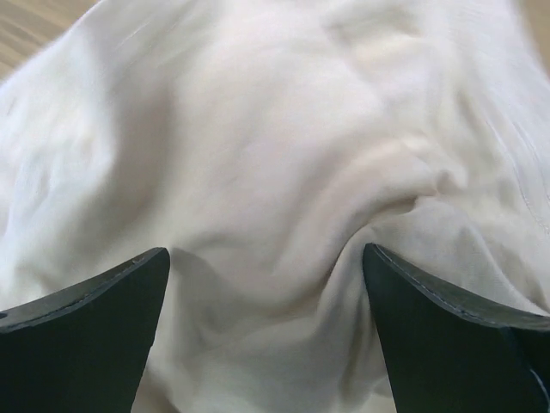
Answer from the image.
**Question:** After a 9cm push forward along its pointing axis, is the end effector still shy of the tan cloth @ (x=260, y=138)? (yes/no)
**Answer:** No

**Question:** Is the closest approach of the TCP's axis to the tan cloth within 4.7cm? (yes/no)
**Answer:** Yes

